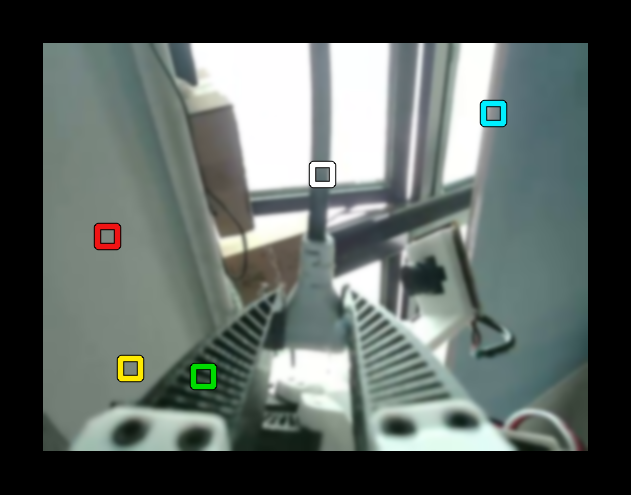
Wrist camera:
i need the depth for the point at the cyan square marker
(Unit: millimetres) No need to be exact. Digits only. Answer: 565
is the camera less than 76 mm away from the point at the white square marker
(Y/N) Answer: N
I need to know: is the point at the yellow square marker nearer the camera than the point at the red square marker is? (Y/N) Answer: N
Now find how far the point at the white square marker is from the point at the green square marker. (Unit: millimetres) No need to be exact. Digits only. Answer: 66
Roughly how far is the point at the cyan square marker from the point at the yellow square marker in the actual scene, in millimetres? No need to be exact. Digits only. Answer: 631
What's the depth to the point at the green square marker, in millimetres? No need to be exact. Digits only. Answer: 89
